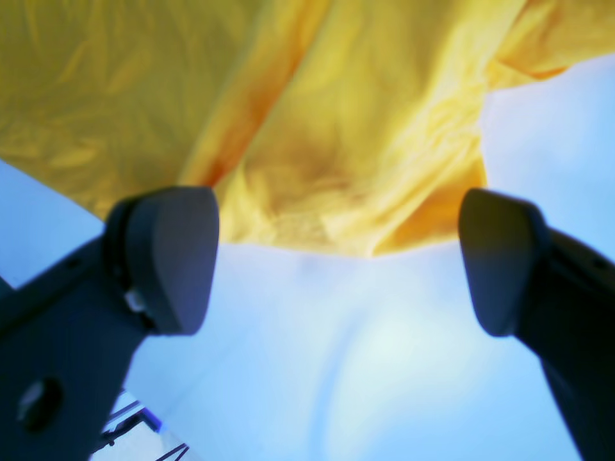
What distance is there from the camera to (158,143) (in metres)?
0.221

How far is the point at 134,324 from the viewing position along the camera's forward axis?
7.8cm

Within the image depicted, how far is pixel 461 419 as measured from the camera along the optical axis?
0.175 m

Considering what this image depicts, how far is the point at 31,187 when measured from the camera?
0.949 ft

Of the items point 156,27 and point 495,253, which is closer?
point 495,253

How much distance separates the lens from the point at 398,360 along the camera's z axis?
18.6cm

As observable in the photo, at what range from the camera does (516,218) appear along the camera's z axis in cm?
7.1

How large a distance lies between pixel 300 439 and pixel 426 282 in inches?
4.97

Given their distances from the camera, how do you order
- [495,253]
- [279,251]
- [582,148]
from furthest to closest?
[279,251], [582,148], [495,253]

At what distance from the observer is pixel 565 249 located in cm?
6.3

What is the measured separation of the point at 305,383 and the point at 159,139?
0.172m

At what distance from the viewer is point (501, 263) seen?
7.6cm

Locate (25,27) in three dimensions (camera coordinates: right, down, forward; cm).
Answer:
(-20.1, -14.5, 26.5)

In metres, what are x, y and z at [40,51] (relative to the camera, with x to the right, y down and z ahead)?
(-0.187, -0.126, 0.260)

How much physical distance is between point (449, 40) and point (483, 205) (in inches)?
3.08

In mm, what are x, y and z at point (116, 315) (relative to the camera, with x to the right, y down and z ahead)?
(-38, 17, 72)

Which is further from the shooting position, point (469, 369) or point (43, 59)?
point (43, 59)

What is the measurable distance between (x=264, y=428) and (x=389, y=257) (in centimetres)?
13.8

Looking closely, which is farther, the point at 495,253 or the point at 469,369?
the point at 469,369

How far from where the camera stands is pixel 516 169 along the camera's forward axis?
0.512 ft

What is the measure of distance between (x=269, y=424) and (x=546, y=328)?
200 mm

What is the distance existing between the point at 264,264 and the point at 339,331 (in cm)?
6.0

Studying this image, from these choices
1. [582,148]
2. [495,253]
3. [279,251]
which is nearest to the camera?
[495,253]
